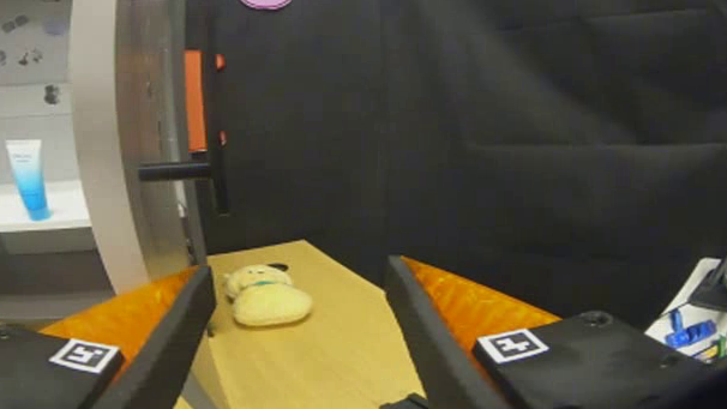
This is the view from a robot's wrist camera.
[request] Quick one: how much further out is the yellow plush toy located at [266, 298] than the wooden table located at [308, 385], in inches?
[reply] 7.1 in
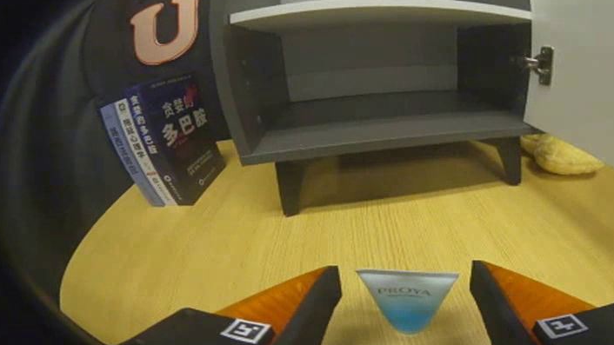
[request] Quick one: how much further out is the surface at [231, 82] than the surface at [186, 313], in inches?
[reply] 8.3 in
